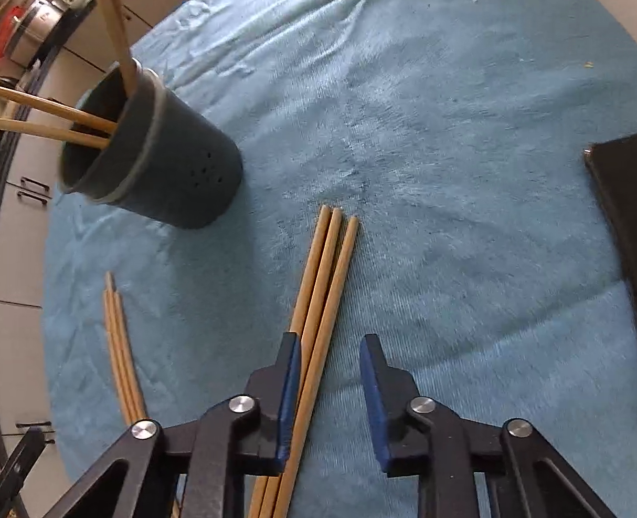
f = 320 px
Report the depth value at the spot at pixel (x=329, y=72).
A. 0.195 meters B. 0.088 meters C. 0.131 meters
A
Looking at this photo, is the spot at pixel (x=220, y=335) or the spot at pixel (x=139, y=100) farther from where the picture was taken?
A. the spot at pixel (x=220, y=335) B. the spot at pixel (x=139, y=100)
A
How far off is the spot at pixel (x=429, y=251) from whoever took this picture?
A. 0.272 meters B. 0.083 meters C. 0.150 meters
C
How far is the spot at pixel (x=139, y=100) located from the spot at pixel (x=329, y=72)?
A. 0.078 meters B. 0.129 meters
B
Estimate the distance that separates the spot at pixel (x=220, y=335) and the spot at pixel (x=312, y=345).
A. 0.098 meters B. 0.029 meters C. 0.065 meters D. 0.043 meters
C
Tell me the distance between the camera and the spot at pixel (x=312, y=345).
A. 0.161 meters B. 0.083 meters C. 0.314 meters
A
